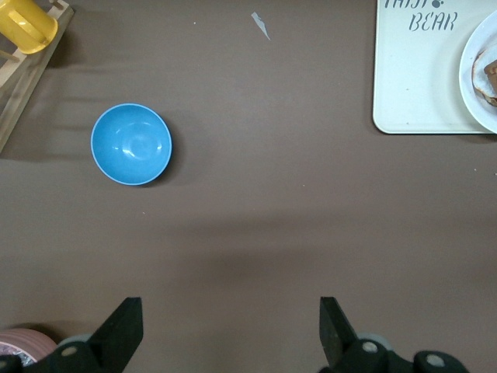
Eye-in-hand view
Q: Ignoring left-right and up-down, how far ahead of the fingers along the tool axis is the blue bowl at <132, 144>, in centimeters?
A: 38.4
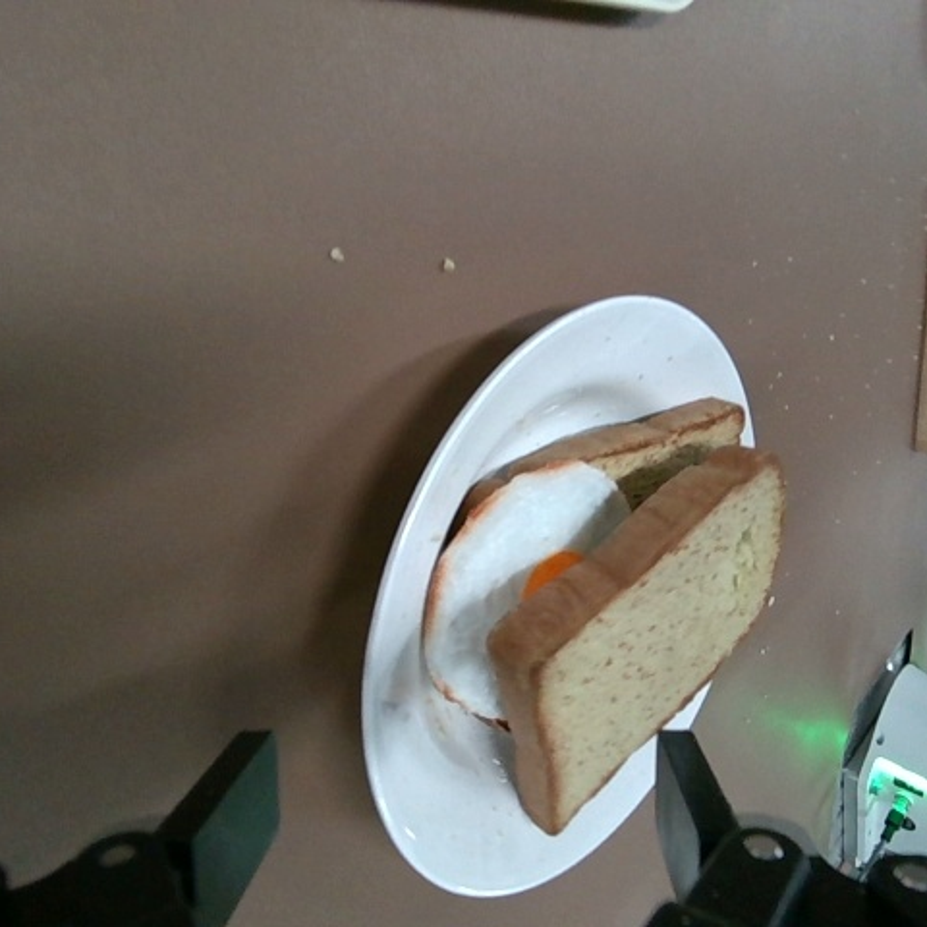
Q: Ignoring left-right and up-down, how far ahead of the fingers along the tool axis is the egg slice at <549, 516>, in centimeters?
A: 8.5
